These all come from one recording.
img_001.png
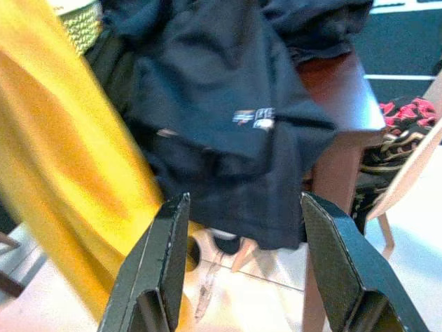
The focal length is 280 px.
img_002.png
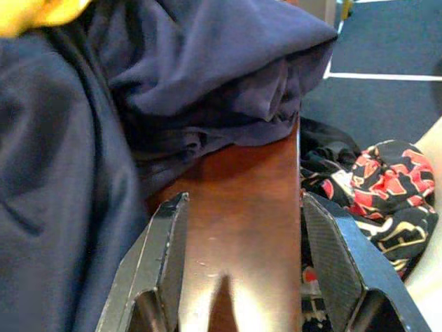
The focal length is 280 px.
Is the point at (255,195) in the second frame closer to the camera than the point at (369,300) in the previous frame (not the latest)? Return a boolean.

false

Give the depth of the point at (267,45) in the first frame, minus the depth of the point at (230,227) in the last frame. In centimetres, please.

5.7 centimeters

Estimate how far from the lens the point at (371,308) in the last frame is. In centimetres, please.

around 6.8 centimeters

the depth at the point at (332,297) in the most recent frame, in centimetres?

around 8.5 centimeters

